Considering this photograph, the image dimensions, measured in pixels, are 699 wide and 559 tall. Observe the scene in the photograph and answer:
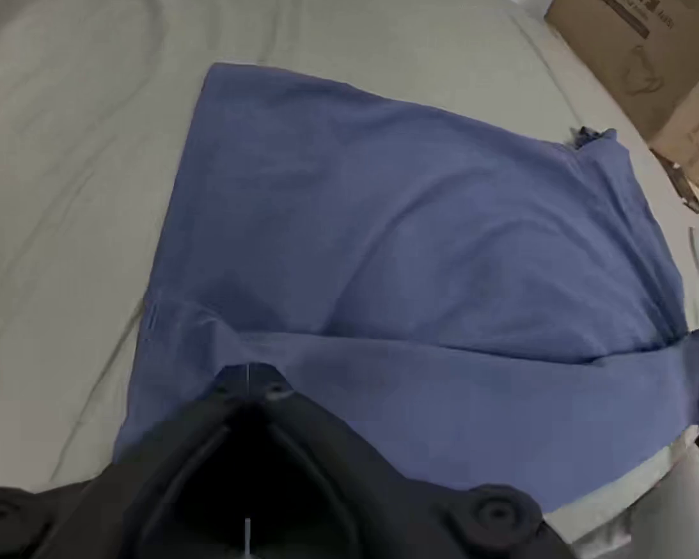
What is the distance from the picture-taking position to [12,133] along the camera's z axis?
0.17 m

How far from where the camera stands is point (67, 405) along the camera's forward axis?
0.449 feet

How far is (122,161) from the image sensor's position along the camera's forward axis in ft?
0.66

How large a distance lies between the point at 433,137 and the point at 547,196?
12.8 centimetres

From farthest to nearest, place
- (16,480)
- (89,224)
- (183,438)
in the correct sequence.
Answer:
(89,224) > (16,480) > (183,438)

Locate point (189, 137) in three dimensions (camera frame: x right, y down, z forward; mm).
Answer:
(-111, -101, 226)

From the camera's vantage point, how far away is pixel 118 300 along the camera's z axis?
168mm

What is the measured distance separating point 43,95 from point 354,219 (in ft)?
0.90

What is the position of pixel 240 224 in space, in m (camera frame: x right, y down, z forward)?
(-0.065, -0.033, 0.210)

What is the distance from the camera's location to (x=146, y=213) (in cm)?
19.3

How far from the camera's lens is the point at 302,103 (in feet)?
0.91

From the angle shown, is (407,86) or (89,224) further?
(407,86)

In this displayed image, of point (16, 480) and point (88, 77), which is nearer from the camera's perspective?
point (16, 480)

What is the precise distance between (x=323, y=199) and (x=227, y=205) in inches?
2.50

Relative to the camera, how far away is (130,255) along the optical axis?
7.07 inches

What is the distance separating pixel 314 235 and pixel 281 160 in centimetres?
6.6

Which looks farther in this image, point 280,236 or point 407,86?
point 407,86

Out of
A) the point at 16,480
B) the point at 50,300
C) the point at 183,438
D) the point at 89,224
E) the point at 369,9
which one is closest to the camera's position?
the point at 183,438

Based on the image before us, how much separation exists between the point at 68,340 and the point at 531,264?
315 millimetres

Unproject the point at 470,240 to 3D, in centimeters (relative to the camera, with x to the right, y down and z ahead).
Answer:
(9.0, -2.6, 26.4)

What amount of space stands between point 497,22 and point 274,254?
784 mm

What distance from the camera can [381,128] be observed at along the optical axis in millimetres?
290

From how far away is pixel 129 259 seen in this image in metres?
0.18
